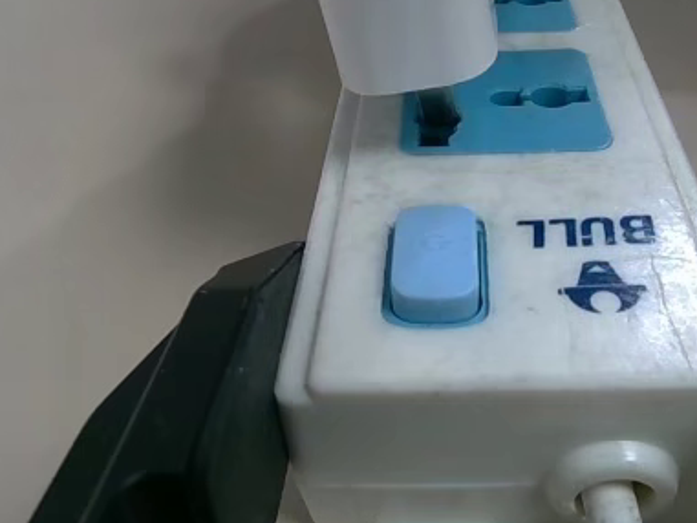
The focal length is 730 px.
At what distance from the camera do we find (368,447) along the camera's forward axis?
0.283 ft

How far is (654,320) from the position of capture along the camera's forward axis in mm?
81

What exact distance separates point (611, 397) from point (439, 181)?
3.9 cm

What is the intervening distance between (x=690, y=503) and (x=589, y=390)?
27 millimetres

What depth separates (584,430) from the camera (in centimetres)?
8.1

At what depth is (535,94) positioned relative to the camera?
0.117 meters

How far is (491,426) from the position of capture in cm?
8.2

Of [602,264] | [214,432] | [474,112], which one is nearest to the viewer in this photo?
[214,432]

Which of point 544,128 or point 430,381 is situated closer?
point 430,381

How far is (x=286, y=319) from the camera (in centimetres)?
9.0

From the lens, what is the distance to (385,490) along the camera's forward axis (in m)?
0.092

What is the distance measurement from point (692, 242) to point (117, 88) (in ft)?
0.543

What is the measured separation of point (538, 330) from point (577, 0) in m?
0.090

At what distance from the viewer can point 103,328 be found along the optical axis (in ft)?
0.452

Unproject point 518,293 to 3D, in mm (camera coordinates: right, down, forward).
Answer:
(21, 4, 87)

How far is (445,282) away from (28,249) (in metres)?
0.105

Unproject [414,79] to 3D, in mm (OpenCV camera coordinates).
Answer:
(9, -25, 96)

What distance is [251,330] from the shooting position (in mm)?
78

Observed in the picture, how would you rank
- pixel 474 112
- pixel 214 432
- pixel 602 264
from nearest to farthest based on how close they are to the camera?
pixel 214 432, pixel 602 264, pixel 474 112

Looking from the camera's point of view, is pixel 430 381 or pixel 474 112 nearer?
pixel 430 381

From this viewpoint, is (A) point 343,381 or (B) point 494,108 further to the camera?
(B) point 494,108

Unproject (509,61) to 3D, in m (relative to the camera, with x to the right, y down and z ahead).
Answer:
(0.029, -0.036, 0.125)

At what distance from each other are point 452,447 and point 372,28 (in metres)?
0.053
